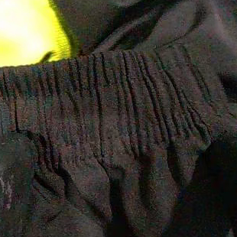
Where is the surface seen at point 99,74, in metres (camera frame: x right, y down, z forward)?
(-0.007, -0.015, 0.109)

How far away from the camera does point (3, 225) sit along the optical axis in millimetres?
67

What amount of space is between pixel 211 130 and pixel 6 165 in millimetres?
67

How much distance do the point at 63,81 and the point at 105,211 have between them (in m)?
0.047

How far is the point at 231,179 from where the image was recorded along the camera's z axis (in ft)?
0.293

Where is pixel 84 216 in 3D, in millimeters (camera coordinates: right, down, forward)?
(-12, 34, 103)

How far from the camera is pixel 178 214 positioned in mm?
98

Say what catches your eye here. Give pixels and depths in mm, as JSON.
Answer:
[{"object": "yellow-green garment", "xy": [5, 28], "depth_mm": 119}]

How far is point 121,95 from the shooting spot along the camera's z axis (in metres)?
0.108

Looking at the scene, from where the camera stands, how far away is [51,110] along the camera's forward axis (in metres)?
0.107

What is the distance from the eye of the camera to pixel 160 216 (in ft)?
0.322

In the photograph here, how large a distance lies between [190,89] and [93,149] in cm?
4.0

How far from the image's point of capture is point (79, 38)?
123 millimetres

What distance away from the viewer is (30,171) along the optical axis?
0.097 meters

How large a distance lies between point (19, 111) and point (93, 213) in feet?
0.142
